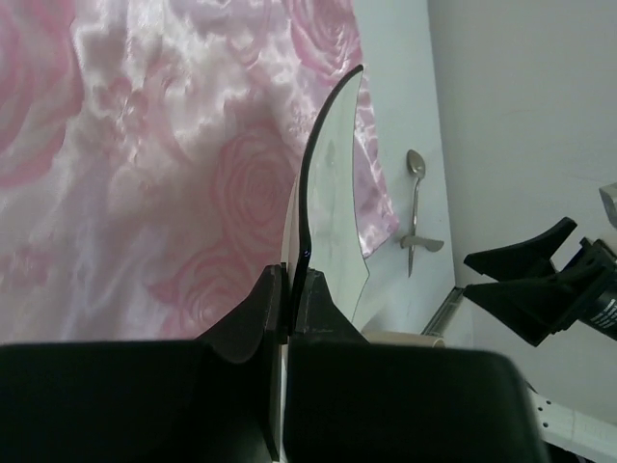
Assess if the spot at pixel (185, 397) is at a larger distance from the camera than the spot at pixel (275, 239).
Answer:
Nope.
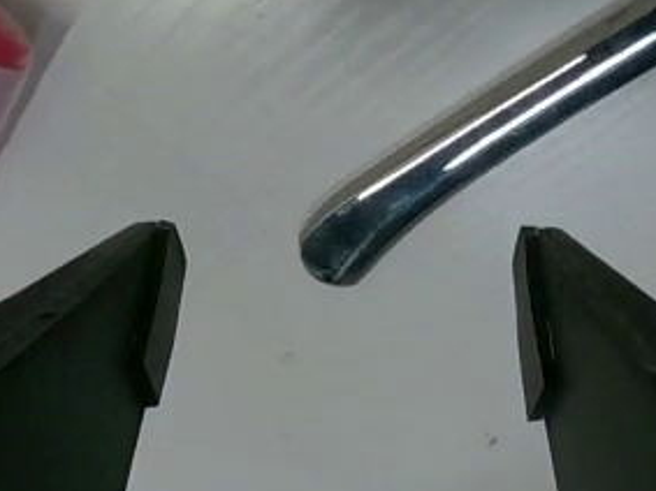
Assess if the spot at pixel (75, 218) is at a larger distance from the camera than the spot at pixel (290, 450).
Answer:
Nope.
